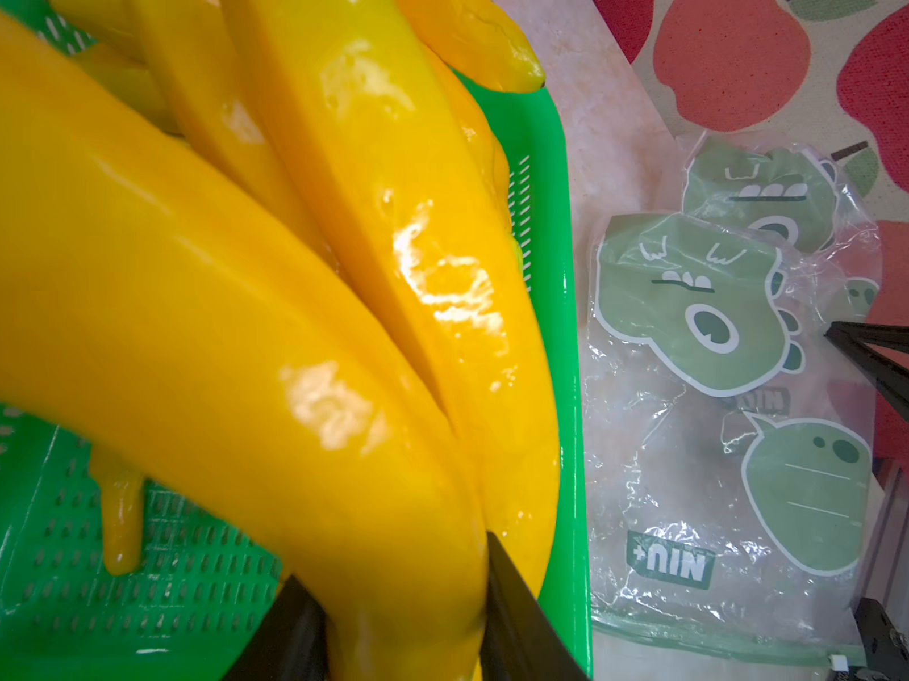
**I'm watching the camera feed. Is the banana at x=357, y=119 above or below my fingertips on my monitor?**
Above

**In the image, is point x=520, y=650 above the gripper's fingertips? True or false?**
False

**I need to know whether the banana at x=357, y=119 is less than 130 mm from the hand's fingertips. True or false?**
True

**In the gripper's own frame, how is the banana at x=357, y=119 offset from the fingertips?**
8 mm to the left, 89 mm up, 8 mm forward

